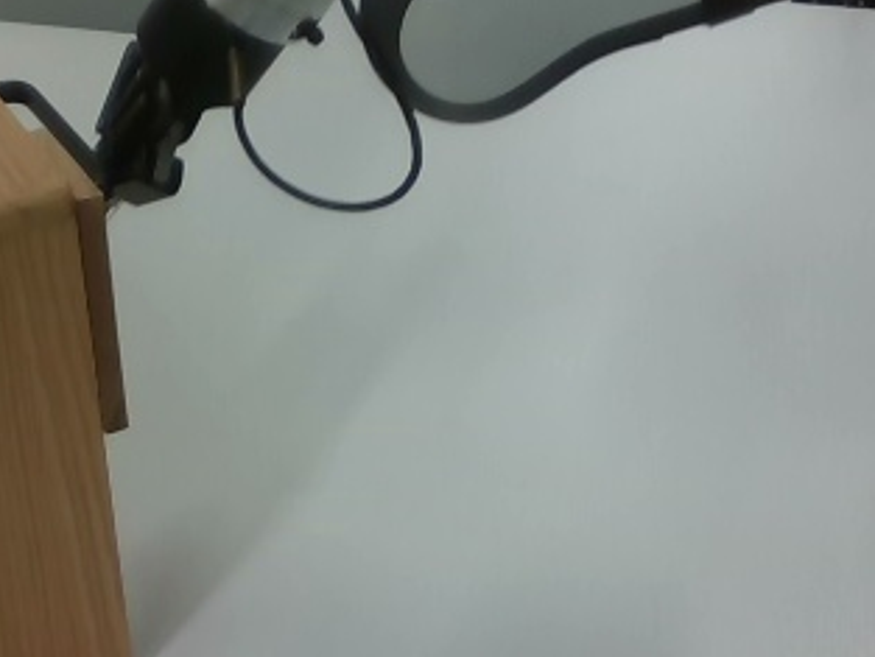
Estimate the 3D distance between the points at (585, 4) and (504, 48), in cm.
4.1
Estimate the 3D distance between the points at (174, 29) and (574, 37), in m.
0.232
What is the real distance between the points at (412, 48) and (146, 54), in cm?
19.3
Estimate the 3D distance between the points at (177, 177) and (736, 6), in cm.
31.4
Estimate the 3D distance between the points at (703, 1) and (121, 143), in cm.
34.5
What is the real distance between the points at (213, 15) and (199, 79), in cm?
3.5
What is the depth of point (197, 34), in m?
0.912
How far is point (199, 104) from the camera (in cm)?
94.0
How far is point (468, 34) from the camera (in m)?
0.780
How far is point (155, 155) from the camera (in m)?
0.951
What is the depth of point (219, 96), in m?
0.938
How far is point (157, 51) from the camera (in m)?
0.928
